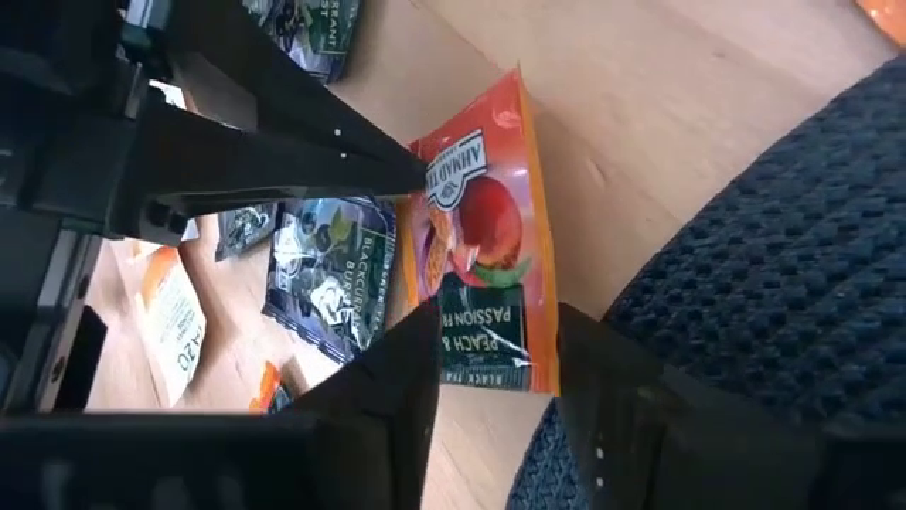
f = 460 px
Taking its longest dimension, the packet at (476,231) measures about 79 millimeters.
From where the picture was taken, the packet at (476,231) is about 129 millimeters away.
